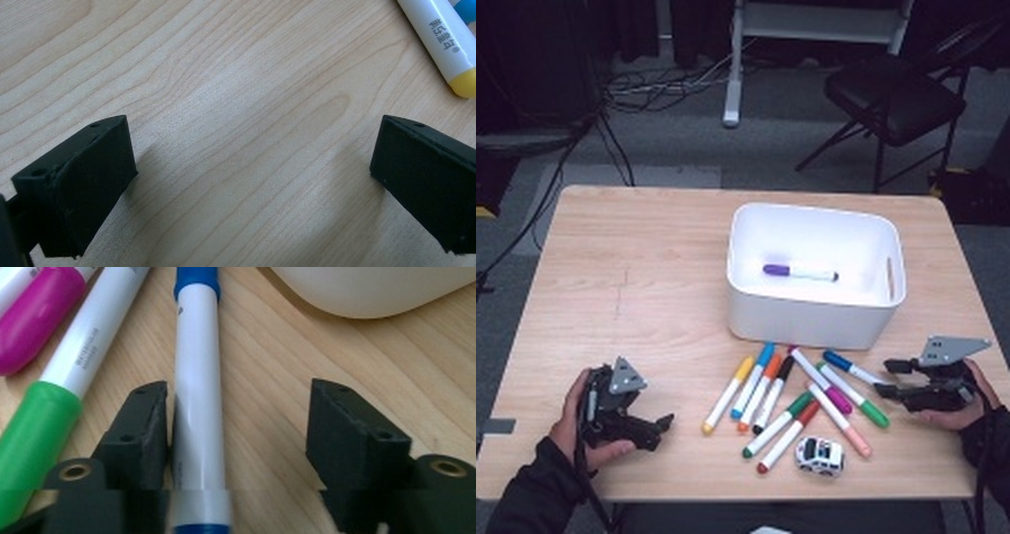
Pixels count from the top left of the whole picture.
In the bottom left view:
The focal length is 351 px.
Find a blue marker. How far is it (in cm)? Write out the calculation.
Location: (198, 375)
Endpoints: (174, 391), (221, 391)
Size in the image = 221 - 174 = 47 px
True size ≈ 1.2 cm
Distance = focal length × true size / size in the image = 351 × 1.2 / 47 = 9.0 cm
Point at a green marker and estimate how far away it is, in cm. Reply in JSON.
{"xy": [77, 375], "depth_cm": 11.0}
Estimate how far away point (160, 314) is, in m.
0.138
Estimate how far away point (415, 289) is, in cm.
11.2
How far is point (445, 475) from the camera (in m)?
0.060
